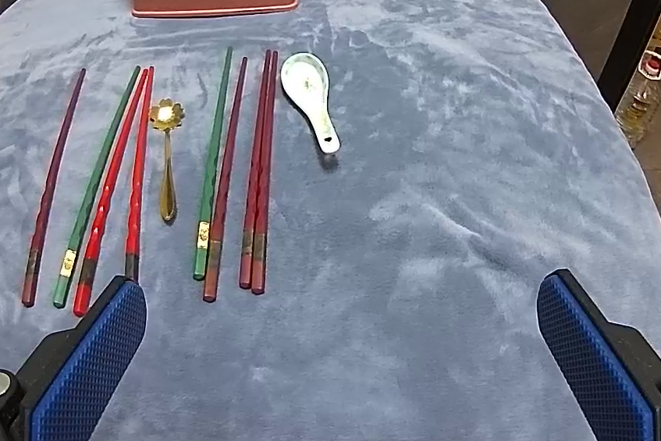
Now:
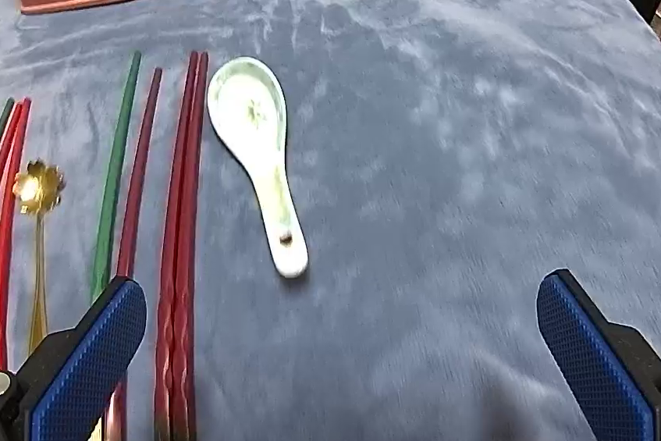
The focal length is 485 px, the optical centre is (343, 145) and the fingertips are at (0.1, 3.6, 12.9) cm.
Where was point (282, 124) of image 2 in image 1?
[326, 90]
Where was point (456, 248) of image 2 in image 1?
[421, 157]
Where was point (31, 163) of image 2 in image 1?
[163, 100]
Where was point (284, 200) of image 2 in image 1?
[327, 123]
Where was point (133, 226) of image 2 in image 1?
[232, 138]
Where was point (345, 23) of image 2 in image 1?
[364, 42]
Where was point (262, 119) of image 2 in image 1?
[313, 87]
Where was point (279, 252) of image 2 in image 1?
[324, 144]
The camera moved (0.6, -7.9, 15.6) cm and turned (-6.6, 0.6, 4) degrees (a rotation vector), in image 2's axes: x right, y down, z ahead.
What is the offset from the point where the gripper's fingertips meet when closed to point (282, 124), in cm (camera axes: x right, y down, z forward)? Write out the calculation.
In image 1: (326, 90)
Lens distortion: small
Corrected for the turn = (326, 90) rotated by (6.6, -0.6, -4) degrees = (315, 34)
Parallax in y = 34 - 124 = -90 px
Pixels from centre = 34 - 145 = -111 px
Depth = (focal length * move down - pixels from centre * move ahead) / parallax = (485 * (-7.9) - (-111) * 15.6) / (-90) = (-3831.5 - (-1731.6)) / (-90) = -2099.9 / (-90) = 23.3 cm
Right of the camera = (x - centre x) * depth / focal length = (282 - 343) * 23.3 / 485 = -2.9 cm
Down from the camera = (y - centre y) * depth / focal length = (124 - 145) * 23.3 / 485 = -1.0 cm
Offset = (right, down, depth) - fingertips = (-2.9, -1.0, 23.3) - (0.1, 3.6, 12.9) = (-3.0, -4.6, 10.4) cm
Between the fingers? no
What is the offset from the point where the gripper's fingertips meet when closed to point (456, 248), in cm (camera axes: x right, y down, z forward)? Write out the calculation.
In image 1: (421, 157)
Lens distortion: small
Corrected for the turn = (421, 157) rotated by (6.6, -0.6, -4) degrees = (415, 96)
Parallax in y = 96 - 248 = -152 px
Pixels from centre = 96 - 145 = -49 px
Depth = (focal length * move down - pixels from centre * move ahead) / parallax = (485 * (-7.9) - (-49) * 15.6) / (-152) = (-3831.5 - (-764.4)) / (-152) = -3067.1 / (-152) = 20.2 cm
Right of the camera ~ 4.9 cm
Down from the camera ~ 4.5 cm
Offset = (right, down, depth) - fingertips = (4.9, 4.5, 20.2) - (0.1, 3.6, 12.9) = (4.8, 0.9, 7.3) cm
Between the fingers? no
